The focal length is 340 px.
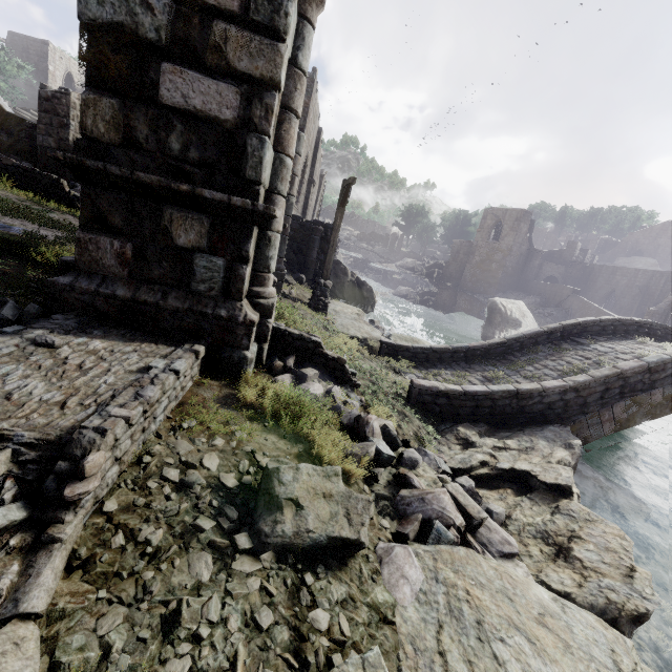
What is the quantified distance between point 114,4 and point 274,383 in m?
5.58

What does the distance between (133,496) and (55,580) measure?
81 centimetres

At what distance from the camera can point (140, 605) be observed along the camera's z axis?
231 centimetres

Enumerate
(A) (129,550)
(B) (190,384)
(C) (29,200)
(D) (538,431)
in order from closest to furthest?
(A) (129,550), (B) (190,384), (D) (538,431), (C) (29,200)

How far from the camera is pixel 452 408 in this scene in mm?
8891

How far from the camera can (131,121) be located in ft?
15.4

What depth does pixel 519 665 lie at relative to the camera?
291 cm

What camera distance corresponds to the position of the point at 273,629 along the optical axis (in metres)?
2.51

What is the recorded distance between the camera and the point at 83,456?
2.66 meters

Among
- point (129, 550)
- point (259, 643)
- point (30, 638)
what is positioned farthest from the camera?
point (129, 550)

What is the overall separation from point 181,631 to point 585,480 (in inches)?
377

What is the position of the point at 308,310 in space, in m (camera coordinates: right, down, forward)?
(-0.98, -0.91, 11.88)

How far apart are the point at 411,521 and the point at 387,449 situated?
116 centimetres

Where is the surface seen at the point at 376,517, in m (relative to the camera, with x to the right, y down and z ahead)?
(0.52, 2.33, 4.33)

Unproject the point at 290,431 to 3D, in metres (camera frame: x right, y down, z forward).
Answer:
(-0.66, 1.37, 4.84)

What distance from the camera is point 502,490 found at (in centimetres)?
642

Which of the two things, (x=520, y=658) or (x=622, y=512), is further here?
(x=622, y=512)

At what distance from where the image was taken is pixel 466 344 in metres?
12.5

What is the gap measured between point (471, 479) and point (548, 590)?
2435mm

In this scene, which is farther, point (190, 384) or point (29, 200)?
point (29, 200)

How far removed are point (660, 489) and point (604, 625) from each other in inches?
420

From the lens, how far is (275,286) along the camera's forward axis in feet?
37.9
